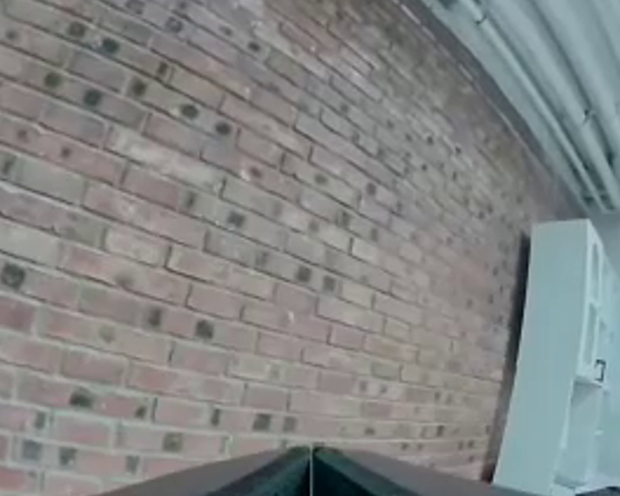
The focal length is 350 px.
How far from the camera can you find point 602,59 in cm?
153.9

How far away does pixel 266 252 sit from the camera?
0.762 m

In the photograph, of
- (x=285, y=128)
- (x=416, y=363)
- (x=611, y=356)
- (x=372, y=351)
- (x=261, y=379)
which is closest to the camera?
(x=261, y=379)

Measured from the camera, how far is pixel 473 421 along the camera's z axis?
3.958ft

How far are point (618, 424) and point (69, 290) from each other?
2.800 meters

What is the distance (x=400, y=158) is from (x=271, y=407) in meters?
0.786

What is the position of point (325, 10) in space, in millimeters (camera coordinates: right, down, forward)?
(45, -686, 933)

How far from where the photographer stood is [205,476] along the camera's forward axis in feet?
0.276

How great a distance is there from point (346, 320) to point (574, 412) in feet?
5.211

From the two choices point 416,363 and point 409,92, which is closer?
point 416,363

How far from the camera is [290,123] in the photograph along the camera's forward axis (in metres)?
0.828

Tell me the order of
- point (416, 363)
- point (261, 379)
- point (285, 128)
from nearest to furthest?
1. point (261, 379)
2. point (285, 128)
3. point (416, 363)

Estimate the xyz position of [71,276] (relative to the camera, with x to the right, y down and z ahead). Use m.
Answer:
(-0.408, 0.043, 0.539)

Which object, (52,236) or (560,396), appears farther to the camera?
(560,396)

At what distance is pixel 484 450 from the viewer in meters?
1.256

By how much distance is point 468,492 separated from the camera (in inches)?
2.88

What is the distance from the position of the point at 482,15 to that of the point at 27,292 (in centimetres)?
169.9

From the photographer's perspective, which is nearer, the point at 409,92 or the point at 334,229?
the point at 334,229

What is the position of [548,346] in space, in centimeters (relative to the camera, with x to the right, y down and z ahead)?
(95.6, 37.9, 123.2)

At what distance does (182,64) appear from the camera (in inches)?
26.86

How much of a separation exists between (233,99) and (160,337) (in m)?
0.520

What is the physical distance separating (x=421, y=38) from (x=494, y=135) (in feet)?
1.802

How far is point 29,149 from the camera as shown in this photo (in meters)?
0.510
